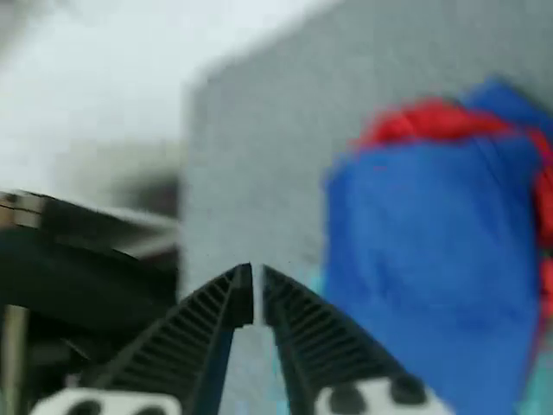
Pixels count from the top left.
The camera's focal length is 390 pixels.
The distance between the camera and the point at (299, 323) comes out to 10.0 cm.
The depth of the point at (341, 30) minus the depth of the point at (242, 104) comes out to -5.6 cm.
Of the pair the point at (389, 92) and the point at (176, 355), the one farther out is the point at (389, 92).
